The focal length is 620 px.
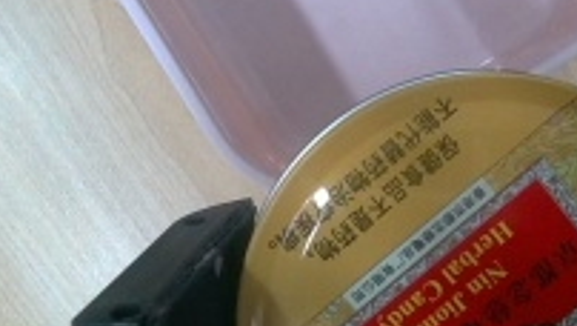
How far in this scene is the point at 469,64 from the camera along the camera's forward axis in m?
0.257

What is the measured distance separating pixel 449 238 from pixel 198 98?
70 mm

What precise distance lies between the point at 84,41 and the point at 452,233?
216 mm

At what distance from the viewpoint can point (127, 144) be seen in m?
0.263

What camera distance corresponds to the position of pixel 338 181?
8.2 cm

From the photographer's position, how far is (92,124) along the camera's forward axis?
10.37 inches

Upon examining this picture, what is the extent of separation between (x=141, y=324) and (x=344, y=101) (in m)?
0.198

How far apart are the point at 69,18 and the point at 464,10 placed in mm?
156

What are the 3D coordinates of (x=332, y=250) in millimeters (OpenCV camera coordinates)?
(6, 12, 82)

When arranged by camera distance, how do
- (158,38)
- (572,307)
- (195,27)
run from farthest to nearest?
(195,27)
(158,38)
(572,307)

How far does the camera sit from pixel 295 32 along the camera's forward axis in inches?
10.21

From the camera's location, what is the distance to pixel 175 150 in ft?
0.861

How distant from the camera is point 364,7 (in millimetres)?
259

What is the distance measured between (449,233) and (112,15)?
0.214 metres

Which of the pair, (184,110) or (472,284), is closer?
(472,284)

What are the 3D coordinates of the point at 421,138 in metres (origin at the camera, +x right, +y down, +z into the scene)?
(0.017, -0.003, 0.080)

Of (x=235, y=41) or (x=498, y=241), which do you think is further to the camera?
(x=235, y=41)

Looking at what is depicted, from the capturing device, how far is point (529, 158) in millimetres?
77

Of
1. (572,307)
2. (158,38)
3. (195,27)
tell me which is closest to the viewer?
(572,307)

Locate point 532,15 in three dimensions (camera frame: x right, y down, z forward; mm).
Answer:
(104, -63, 256)

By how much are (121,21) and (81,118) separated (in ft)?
0.134

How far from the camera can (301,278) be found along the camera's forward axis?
8.3 centimetres
